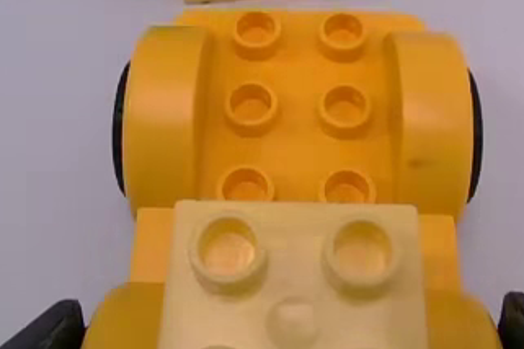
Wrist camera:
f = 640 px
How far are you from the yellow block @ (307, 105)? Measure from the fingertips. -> 38 millimetres.
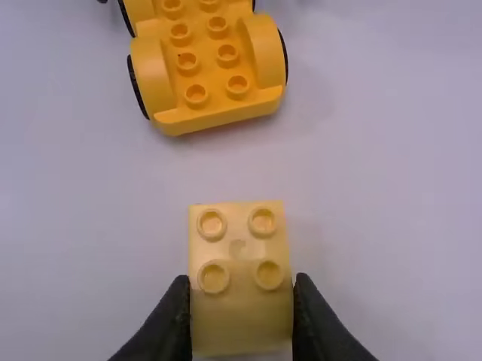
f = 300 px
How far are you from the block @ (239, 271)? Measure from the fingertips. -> 10 millimetres.
